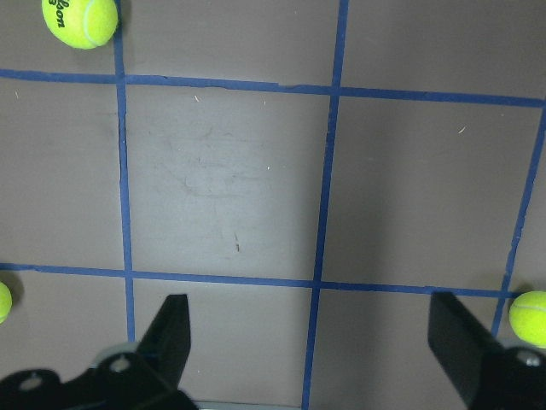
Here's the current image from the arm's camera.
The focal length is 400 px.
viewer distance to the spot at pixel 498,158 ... 46 cm.
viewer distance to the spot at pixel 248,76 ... 44 cm.
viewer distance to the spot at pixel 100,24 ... 38 cm.
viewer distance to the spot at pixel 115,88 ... 44 cm.
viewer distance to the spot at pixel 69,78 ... 44 cm.
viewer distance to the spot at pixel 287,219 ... 48 cm.
